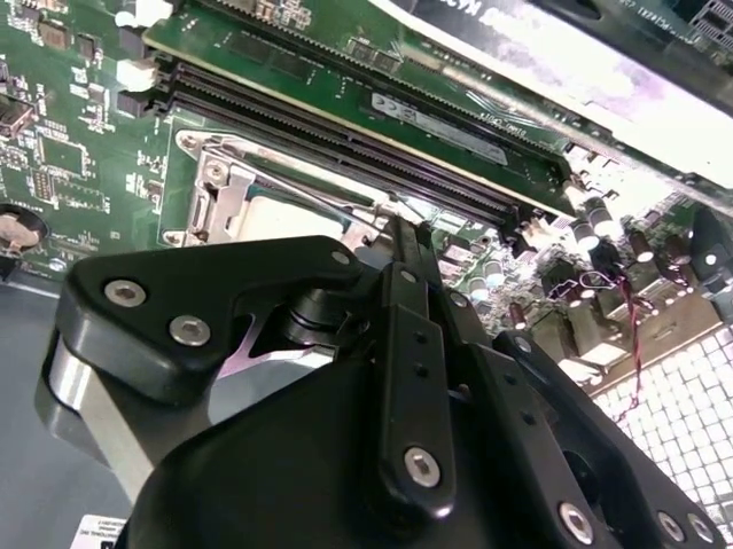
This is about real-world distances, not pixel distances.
> Judging from the image, how far is point (x=464, y=287) from point (x=555, y=307)?
5.0 cm.
> Point (x=291, y=161) and point (x=116, y=336): which is further from the camera?
Point (x=291, y=161).
> Which one is more in the foreground, point (x=555, y=307) or point (x=524, y=489)?
Point (x=524, y=489).
